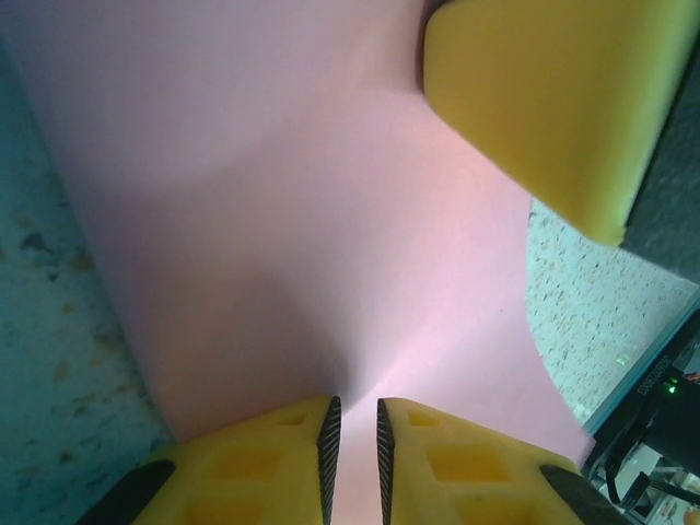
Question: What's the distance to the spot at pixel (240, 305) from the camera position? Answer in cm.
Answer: 6.7 centimetres

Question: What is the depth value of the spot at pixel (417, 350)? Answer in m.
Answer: 0.107 metres

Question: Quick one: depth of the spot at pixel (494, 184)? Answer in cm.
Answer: 9.9 centimetres

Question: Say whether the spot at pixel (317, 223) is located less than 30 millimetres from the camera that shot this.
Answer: no

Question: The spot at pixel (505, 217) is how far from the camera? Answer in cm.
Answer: 10.8 centimetres

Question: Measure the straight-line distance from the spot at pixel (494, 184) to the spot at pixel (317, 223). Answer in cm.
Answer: 5.0 centimetres

